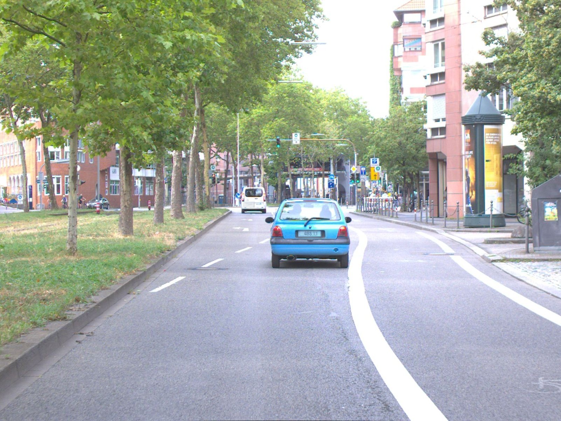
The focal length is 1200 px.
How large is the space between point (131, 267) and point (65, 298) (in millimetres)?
5225

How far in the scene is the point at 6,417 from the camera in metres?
8.11

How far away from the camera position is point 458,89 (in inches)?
2334

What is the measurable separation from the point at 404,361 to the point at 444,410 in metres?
2.42

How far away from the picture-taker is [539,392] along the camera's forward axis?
30.4 ft

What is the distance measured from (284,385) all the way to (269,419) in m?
1.47

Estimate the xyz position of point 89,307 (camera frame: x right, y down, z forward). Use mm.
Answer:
(-2238, 1126, 14119)

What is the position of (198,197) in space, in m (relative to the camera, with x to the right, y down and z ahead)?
(-4.50, -0.71, 66.39)

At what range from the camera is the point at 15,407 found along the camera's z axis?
27.7 feet

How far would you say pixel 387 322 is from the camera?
14267mm

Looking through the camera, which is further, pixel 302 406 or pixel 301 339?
pixel 301 339

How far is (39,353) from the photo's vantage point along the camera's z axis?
10.2m

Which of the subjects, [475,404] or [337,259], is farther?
[337,259]

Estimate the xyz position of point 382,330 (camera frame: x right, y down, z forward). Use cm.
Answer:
(113, 131, 1322)

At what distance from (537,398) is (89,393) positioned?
335 centimetres

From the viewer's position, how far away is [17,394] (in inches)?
351

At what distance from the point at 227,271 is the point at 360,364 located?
12347 mm

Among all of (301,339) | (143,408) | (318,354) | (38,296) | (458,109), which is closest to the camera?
(143,408)

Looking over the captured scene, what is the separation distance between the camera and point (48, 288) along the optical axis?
1563 centimetres

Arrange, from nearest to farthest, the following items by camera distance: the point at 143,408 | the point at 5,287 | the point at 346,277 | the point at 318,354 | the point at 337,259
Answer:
1. the point at 143,408
2. the point at 318,354
3. the point at 5,287
4. the point at 346,277
5. the point at 337,259

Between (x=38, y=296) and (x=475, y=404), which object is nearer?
(x=475, y=404)

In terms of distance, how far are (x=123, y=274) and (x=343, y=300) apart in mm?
3560

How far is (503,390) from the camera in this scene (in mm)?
9345
